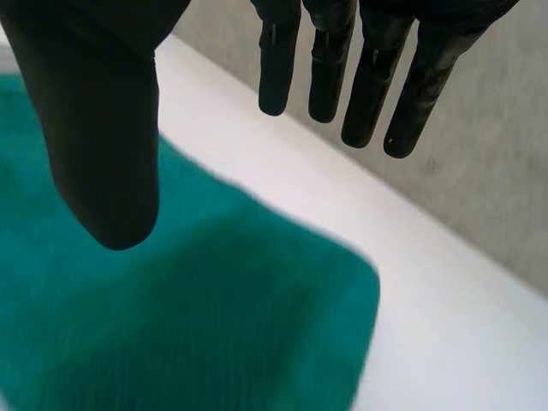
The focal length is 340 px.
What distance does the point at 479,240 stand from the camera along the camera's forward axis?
56.8 cm

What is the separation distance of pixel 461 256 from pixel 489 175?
158 millimetres

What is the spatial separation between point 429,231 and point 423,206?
100 millimetres

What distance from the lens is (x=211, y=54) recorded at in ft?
2.897

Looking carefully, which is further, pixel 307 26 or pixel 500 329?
pixel 307 26

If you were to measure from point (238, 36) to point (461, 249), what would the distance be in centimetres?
68.4

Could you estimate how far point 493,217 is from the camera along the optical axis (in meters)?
0.552

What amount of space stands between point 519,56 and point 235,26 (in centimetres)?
60.4

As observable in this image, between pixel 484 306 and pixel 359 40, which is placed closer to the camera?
pixel 484 306

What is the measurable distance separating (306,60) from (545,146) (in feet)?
1.495

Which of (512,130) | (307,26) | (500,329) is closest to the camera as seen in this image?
(500,329)

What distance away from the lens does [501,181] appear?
21.29 inches

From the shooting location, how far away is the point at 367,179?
22.12 inches

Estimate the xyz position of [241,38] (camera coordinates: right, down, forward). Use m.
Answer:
(-0.073, -0.401, 0.822)

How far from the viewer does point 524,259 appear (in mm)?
534

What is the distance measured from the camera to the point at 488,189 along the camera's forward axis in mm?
552

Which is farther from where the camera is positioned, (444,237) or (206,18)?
(206,18)

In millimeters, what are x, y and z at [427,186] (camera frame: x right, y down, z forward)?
(283, -30, 608)

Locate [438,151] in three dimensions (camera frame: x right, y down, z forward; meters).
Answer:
(0.295, -0.091, 0.590)

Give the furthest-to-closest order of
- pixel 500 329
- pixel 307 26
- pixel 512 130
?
pixel 307 26 > pixel 512 130 > pixel 500 329

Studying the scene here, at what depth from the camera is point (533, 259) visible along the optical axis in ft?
1.731

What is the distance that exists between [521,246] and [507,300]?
0.409ft

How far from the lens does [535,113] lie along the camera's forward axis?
1.656 ft
